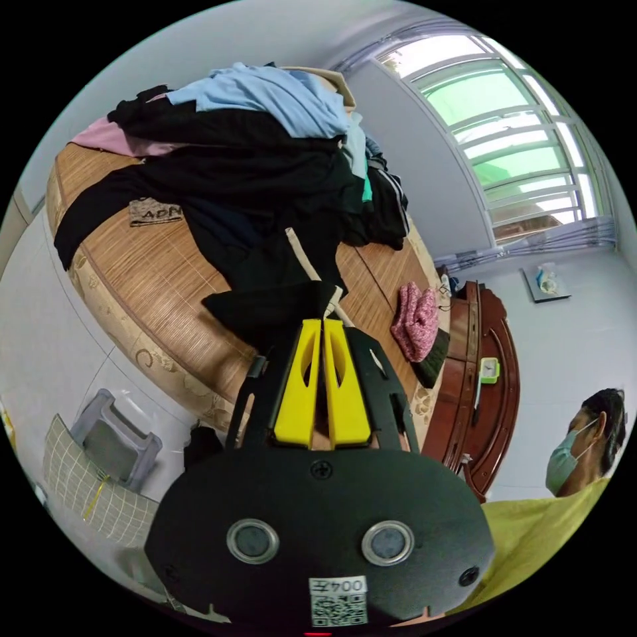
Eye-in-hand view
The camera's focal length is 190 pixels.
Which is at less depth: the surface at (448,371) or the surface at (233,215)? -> The surface at (233,215)
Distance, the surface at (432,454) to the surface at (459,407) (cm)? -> 37.8 cm
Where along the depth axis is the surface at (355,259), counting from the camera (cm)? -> 78.7 cm
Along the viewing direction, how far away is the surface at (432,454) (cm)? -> 88.5 cm
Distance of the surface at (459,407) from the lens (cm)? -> 101.5 cm
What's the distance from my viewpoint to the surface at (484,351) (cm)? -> 127.8 cm
